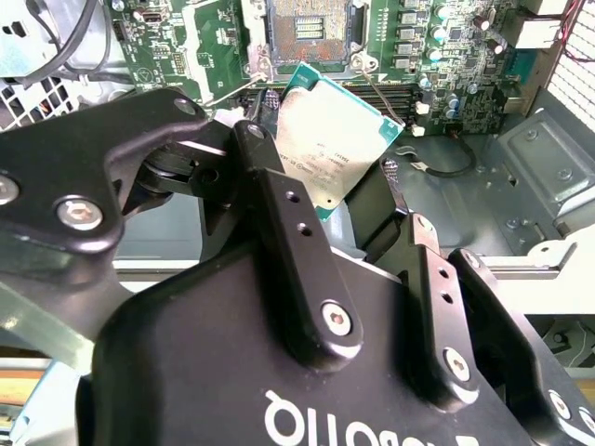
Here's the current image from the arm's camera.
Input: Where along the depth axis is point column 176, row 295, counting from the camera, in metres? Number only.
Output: 0.064
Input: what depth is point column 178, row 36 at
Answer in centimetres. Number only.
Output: 27.1
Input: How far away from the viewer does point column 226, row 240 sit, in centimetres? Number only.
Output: 10.1
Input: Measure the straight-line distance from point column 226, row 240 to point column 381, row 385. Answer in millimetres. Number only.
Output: 54
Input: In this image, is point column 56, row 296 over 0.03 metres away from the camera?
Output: yes
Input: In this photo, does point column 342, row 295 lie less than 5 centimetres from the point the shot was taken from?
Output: no
